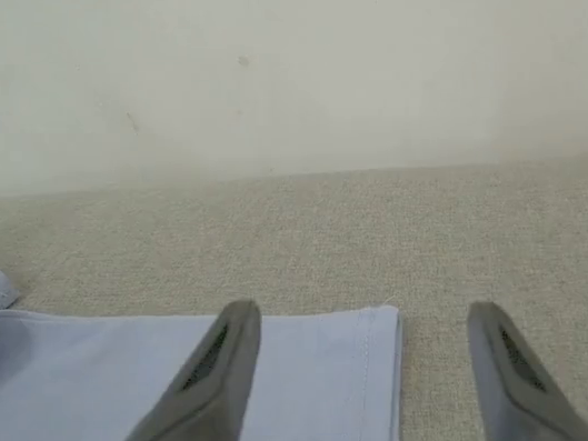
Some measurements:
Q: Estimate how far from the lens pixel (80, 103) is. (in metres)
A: 0.563 metres.
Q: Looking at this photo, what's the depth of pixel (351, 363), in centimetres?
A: 24.1 centimetres.
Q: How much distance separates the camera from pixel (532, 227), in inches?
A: 12.0 inches.
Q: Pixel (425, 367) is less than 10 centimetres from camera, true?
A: No.
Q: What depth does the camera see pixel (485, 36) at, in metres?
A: 0.446 metres.
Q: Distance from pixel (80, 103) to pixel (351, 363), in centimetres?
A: 43.2 centimetres.
